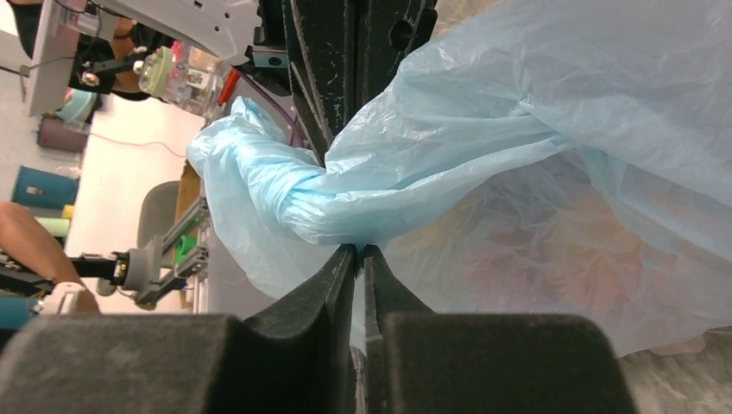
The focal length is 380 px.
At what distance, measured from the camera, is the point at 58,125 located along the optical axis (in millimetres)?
2383

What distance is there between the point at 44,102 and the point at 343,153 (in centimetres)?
103.1

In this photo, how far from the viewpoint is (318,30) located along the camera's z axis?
123 mm

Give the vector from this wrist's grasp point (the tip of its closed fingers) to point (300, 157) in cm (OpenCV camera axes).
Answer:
(-2.4, -3.8, 0.5)

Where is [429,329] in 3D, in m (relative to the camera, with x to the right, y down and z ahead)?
(0.005, 0.011, 0.034)

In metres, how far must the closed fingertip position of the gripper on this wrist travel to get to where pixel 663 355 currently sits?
0.206

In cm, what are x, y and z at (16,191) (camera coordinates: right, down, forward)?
(-193.3, -7.3, 201.3)

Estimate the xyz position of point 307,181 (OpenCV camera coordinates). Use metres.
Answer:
(-0.023, -0.008, 0.131)

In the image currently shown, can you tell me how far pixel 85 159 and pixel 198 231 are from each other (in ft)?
6.738

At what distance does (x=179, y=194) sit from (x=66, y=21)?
0.667m

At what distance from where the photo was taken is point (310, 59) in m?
0.127

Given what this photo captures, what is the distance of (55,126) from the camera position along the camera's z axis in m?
2.374

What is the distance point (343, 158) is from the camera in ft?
0.416

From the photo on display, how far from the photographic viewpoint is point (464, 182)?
119 mm

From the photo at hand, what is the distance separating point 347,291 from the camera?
9.5 centimetres

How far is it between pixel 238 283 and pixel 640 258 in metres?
0.593

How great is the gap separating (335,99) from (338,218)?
4.3 cm

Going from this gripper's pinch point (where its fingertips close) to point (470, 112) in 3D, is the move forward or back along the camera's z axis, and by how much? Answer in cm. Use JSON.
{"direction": "back", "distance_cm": 3.2}

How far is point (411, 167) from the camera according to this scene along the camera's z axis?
0.399 feet

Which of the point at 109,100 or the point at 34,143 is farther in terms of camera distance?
the point at 109,100

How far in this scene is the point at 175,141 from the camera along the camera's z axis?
2.620 m

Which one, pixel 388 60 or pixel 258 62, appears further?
pixel 258 62

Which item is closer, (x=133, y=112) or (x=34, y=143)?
(x=34, y=143)

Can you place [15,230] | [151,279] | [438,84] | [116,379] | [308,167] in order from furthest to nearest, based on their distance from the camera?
1. [151,279]
2. [15,230]
3. [308,167]
4. [438,84]
5. [116,379]

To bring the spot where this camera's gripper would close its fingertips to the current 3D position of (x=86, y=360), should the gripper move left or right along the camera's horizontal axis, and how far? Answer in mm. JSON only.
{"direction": "left", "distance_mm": 18}

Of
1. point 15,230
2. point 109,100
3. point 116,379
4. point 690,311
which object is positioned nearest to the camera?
point 116,379

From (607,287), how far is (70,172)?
9.566ft
